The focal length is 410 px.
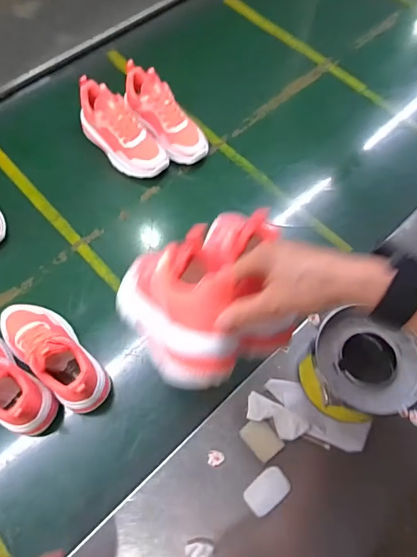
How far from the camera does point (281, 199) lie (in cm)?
74.6

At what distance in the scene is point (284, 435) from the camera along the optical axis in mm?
567

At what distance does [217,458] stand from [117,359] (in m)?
0.22

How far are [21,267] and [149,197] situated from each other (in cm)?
26.0

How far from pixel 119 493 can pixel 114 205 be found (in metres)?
0.49

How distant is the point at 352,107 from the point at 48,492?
0.92 metres

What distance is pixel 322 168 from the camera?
92.4 centimetres

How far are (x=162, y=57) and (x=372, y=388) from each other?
0.85 metres

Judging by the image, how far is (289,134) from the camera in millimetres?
887

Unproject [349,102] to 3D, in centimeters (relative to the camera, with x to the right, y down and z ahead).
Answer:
(30.8, -38.4, 89.3)

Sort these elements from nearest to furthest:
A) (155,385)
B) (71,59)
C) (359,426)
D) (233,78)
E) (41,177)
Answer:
(359,426)
(155,385)
(41,177)
(71,59)
(233,78)

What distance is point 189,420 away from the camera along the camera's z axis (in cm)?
61.2

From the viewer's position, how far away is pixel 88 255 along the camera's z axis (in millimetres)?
727

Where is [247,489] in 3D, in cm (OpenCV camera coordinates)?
(5.2, 28.3, 54.8)

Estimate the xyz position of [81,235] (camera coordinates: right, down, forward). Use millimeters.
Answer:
(-231, -77, 744)

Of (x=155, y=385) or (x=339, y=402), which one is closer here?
(x=339, y=402)

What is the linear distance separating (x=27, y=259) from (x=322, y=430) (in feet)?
1.82

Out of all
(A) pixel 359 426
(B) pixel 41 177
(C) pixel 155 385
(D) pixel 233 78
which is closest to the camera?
(A) pixel 359 426

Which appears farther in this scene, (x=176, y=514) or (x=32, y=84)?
(x=32, y=84)

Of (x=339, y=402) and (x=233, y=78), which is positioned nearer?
(x=339, y=402)

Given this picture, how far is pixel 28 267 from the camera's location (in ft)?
2.32

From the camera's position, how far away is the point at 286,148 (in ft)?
2.93

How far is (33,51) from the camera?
2.985 feet
